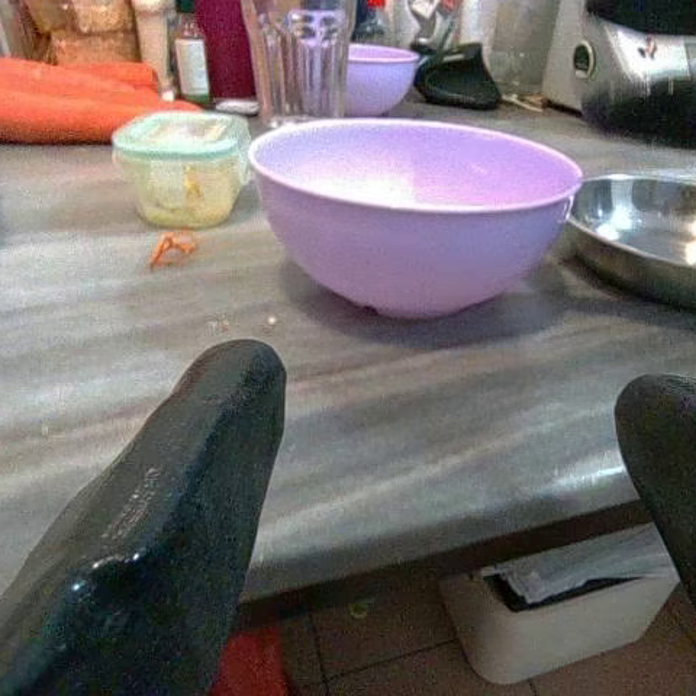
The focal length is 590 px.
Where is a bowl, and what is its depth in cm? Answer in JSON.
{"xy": [418, 218], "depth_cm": 19.8}
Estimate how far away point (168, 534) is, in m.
0.06
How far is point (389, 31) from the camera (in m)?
0.70
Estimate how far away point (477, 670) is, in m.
0.84
